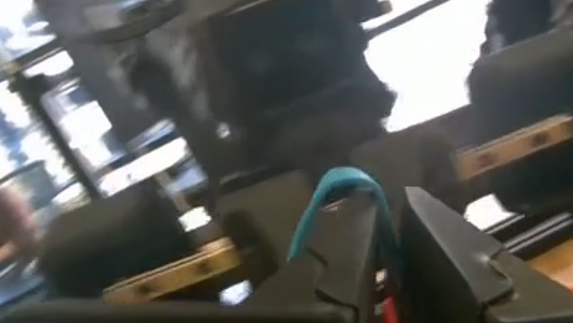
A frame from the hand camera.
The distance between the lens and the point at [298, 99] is 6.7 inches.
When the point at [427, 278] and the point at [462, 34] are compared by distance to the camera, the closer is the point at [427, 278].
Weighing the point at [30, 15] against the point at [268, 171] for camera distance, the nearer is the point at [268, 171].
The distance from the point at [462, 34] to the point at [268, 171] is 122.5 inches.
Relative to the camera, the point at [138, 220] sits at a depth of 6.1 inches.
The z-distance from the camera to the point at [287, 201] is 5.8 inches.
